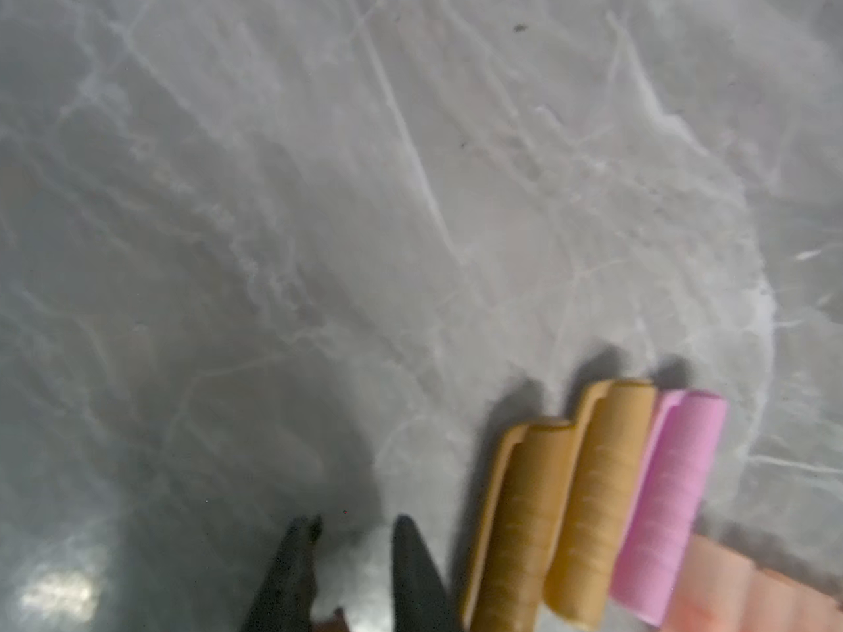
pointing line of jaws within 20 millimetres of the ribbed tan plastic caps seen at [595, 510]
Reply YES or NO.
NO
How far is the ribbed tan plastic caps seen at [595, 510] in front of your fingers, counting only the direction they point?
The forward offset of the ribbed tan plastic caps seen at [595, 510] from the gripper's fingertips along the gripper's axis is 1 centimetre.
